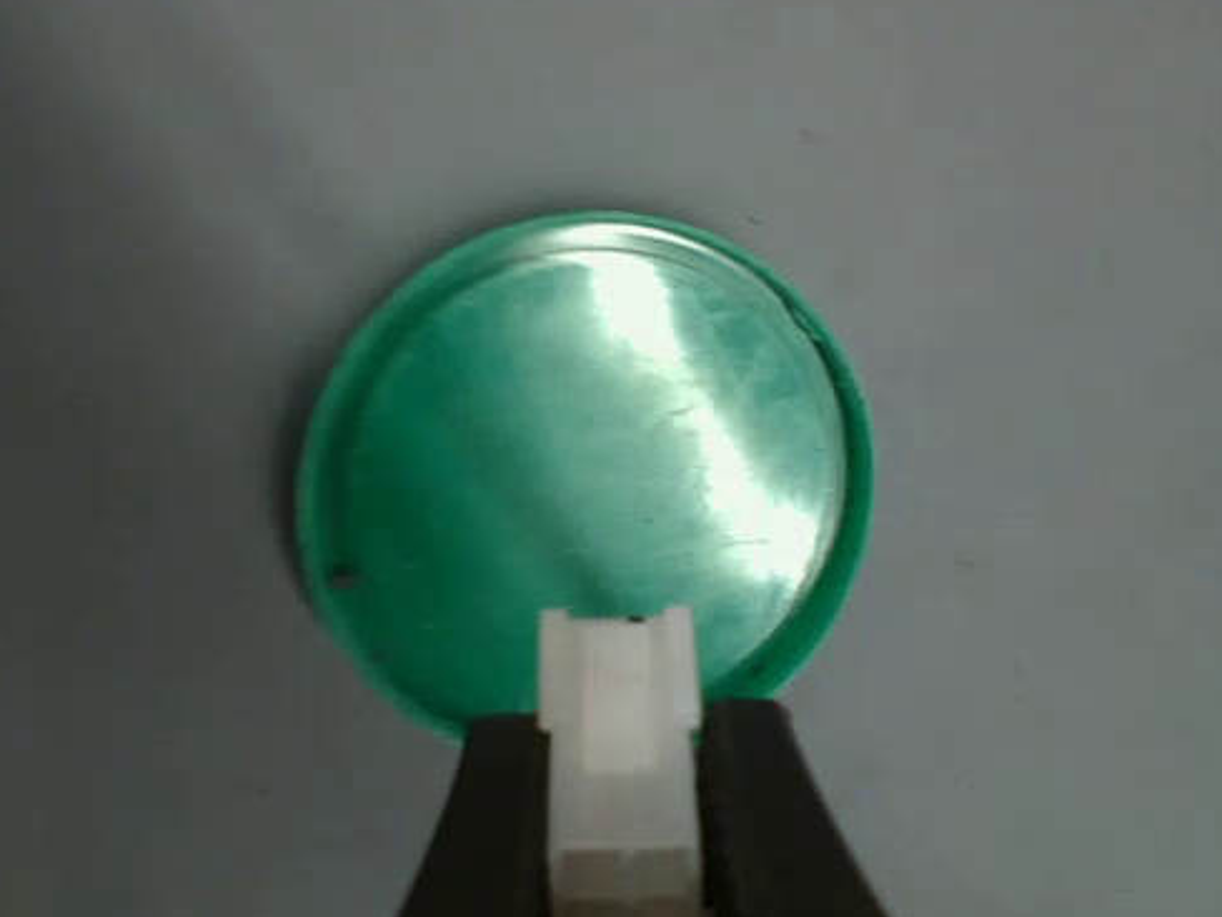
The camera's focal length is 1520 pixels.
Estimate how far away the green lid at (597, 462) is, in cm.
22.8
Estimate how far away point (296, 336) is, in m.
0.22
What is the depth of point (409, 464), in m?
0.22
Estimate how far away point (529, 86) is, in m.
0.21
